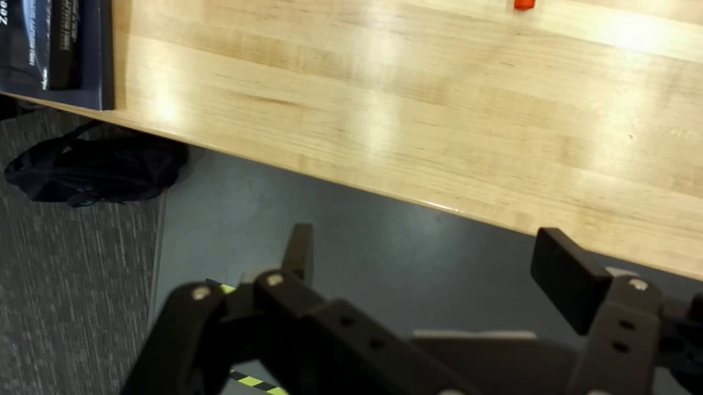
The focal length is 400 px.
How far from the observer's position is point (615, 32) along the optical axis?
0.331 meters

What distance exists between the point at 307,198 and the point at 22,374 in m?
1.841

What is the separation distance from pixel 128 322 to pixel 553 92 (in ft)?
6.540

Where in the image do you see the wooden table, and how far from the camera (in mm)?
(384, 109), 384 mm

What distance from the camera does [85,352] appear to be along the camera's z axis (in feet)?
6.300

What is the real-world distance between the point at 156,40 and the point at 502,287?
1.347 metres

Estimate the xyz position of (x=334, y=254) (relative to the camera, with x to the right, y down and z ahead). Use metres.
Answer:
(-0.068, 0.218, 1.528)

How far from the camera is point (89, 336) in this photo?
1884mm

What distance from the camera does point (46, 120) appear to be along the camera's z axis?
5.197 ft

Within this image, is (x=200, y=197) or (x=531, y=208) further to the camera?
(x=200, y=197)

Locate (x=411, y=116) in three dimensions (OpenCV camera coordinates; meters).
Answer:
(0.056, -0.077, 0.381)

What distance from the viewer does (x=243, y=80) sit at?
40.5cm

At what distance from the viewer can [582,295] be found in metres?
0.128

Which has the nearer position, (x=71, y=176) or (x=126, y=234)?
(x=71, y=176)

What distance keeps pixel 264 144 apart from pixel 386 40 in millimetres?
159

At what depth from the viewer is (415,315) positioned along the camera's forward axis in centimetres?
152.7

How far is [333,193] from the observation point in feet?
4.845

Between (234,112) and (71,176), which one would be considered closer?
(234,112)
